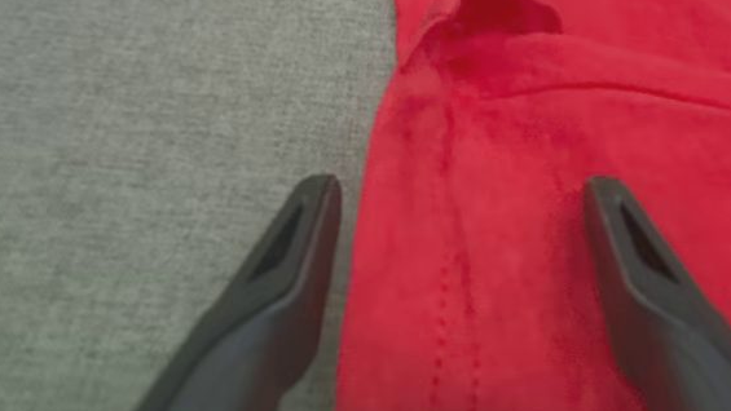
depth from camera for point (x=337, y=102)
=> 14.3 cm
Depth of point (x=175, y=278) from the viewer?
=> 12.0 cm
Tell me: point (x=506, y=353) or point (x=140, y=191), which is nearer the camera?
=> point (x=506, y=353)
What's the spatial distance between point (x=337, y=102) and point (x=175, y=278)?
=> 5.0 cm
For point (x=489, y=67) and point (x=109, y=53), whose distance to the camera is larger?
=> point (x=109, y=53)
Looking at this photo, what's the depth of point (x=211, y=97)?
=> 14.5 cm
